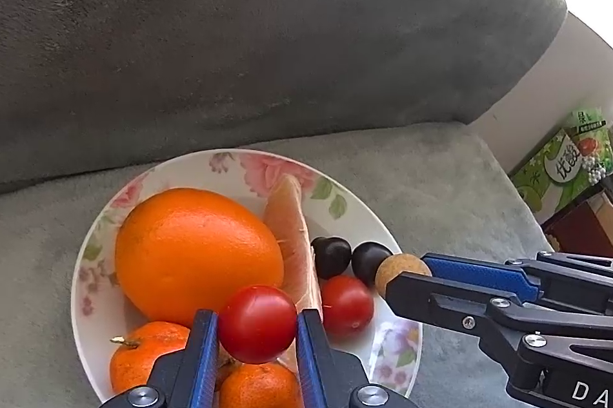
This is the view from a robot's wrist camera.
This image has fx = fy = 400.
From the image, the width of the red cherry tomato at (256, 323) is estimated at 24mm.
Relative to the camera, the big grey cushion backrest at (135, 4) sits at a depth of 144mm.
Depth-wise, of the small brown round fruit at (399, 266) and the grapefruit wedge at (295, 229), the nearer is the small brown round fruit.
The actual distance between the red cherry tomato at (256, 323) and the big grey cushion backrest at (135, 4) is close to 135mm.
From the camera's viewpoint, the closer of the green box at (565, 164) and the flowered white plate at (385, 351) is the flowered white plate.
